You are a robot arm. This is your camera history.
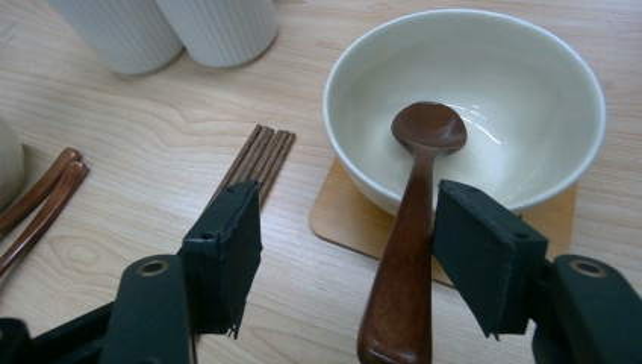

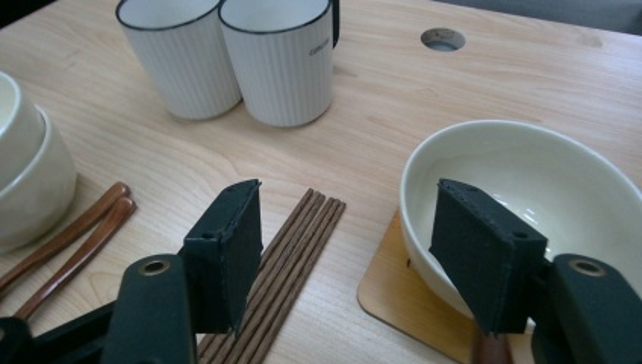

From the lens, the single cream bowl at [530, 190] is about 21.2 cm away.
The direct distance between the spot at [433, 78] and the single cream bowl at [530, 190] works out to 16.8 cm.
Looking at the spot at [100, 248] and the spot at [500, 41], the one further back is the spot at [500, 41].
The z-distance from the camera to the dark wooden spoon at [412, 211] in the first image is 10.5 cm.
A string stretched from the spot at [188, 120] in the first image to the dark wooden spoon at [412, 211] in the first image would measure 21.8 cm.
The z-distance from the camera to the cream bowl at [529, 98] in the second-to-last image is 17.5 cm.
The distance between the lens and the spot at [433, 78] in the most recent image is 33.6 cm.
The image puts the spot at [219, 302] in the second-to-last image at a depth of 7.2 cm.
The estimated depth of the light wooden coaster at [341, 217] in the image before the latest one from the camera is 20.1 cm.
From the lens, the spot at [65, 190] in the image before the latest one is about 24.3 cm away.
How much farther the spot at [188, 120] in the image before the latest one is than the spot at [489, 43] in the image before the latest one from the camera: 8.7 cm.
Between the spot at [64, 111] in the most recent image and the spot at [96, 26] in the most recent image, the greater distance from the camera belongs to the spot at [96, 26] in the most recent image.
